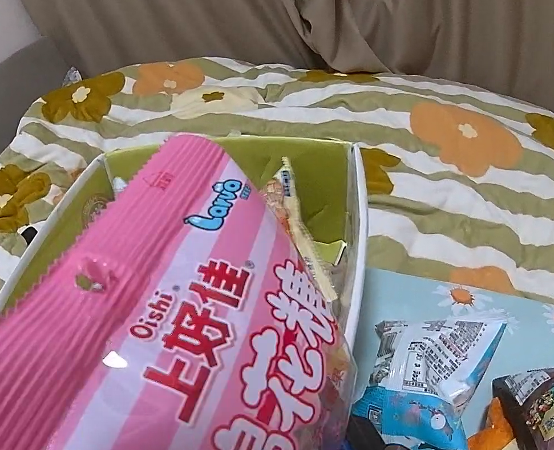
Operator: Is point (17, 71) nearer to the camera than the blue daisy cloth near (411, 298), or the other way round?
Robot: The blue daisy cloth near (411, 298) is in front.
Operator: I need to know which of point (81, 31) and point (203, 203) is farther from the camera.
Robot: I think point (81, 31).
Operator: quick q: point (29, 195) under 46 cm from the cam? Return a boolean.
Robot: False
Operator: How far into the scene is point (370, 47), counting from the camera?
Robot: 107.1 cm.
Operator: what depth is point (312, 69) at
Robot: 129.4 cm from the camera.
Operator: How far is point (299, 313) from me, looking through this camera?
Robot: Roughly 8.3 cm.
